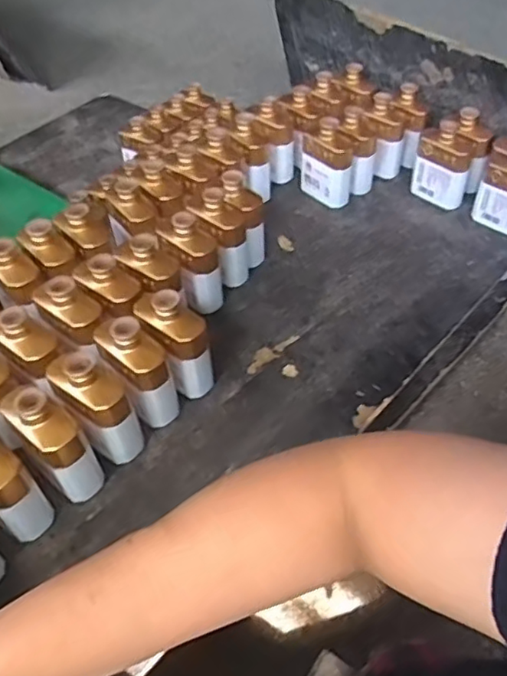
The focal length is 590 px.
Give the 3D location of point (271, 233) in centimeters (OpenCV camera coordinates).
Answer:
(4.0, -21.1, 120.7)

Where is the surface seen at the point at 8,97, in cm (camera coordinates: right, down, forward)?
(-85.5, -84.9, 219.8)

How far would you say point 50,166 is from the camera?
1.687 metres

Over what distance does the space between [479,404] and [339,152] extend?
0.618 m

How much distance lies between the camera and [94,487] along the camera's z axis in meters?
0.840

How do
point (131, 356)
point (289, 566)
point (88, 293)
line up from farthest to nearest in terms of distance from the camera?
point (88, 293), point (131, 356), point (289, 566)

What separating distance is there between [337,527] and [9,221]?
1.166 metres

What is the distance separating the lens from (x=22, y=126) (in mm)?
2217

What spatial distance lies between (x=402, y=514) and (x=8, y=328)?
70.7 centimetres

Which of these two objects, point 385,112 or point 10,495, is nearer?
point 10,495

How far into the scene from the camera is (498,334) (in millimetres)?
1412

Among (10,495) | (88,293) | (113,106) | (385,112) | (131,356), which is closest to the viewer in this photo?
(10,495)

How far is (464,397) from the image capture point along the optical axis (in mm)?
1280

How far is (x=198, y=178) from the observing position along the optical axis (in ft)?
3.649

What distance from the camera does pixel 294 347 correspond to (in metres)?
1.017

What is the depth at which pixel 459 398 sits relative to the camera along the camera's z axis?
4.166 feet

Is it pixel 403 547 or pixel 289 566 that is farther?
pixel 289 566

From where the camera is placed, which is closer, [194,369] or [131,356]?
[131,356]

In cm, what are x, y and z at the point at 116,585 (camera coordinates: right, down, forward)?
(-6.0, 11.1, 27.5)

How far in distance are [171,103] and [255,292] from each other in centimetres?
80.3

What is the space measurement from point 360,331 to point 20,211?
0.764m

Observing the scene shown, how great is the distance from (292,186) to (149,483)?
0.766m

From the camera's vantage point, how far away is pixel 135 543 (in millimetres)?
288
